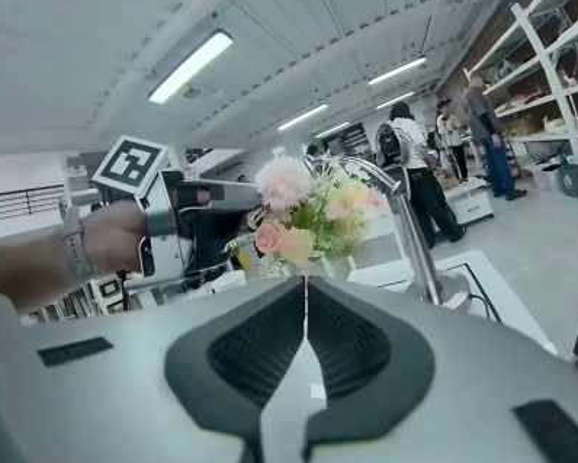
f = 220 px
### Work out how far pixel (222, 126) is from the camera's viewpoint.
Options: 7 feet | 13 feet
13 feet

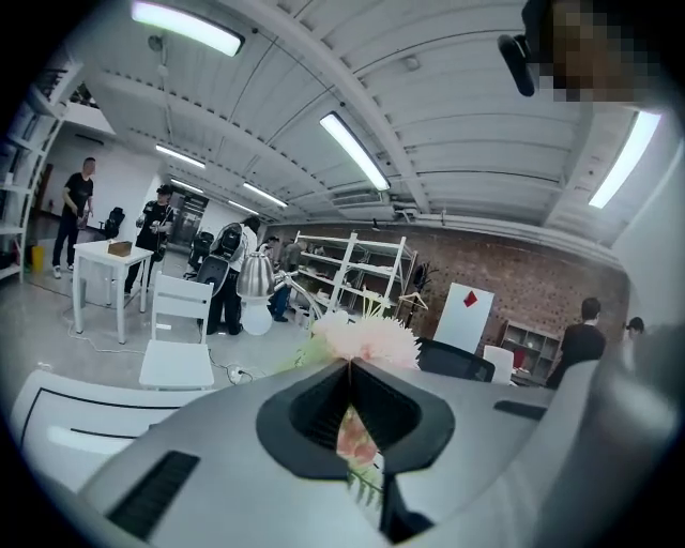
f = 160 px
### Work out how far pixel (214, 348) is from the camera's viewpoint.
Options: 9 feet | 5 feet
5 feet

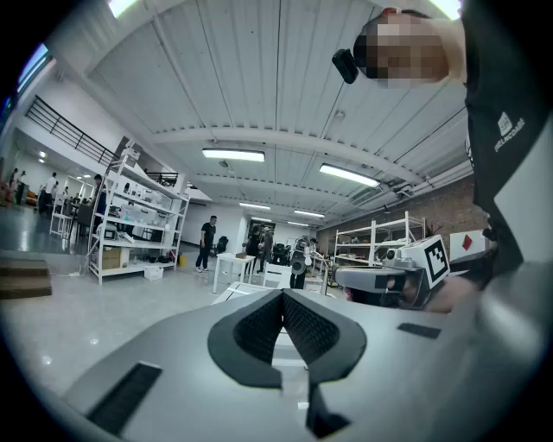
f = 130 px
### Work out how far pixel (334, 179) is from the camera's viewpoint.
Options: 10 feet | 3 feet | 5 feet | 2 feet
10 feet

